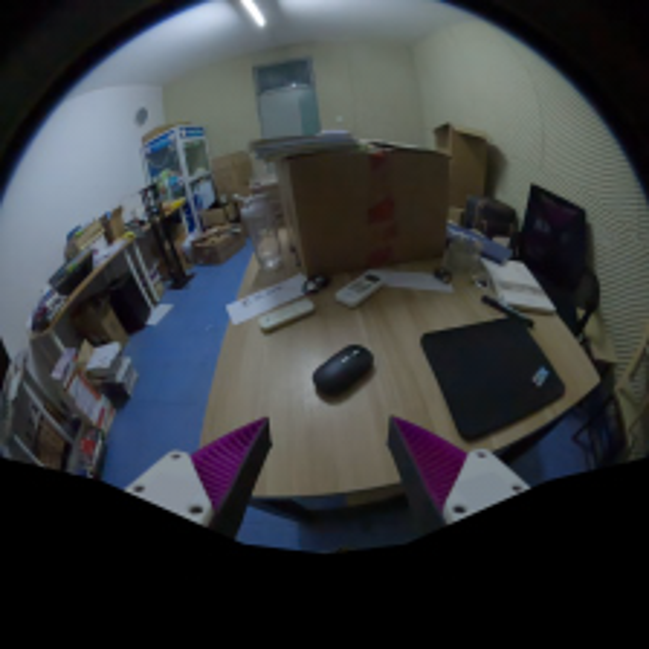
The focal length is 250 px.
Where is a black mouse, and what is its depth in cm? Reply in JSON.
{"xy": [343, 369], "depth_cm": 36.6}
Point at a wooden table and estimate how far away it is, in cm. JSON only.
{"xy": [291, 407], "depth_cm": 35.9}
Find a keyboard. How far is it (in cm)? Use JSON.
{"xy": [288, 317], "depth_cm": 50.8}
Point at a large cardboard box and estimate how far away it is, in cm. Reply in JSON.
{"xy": [360, 204], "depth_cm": 52.6}
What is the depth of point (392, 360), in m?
0.406
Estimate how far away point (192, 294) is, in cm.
213.8
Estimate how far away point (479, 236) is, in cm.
74.3
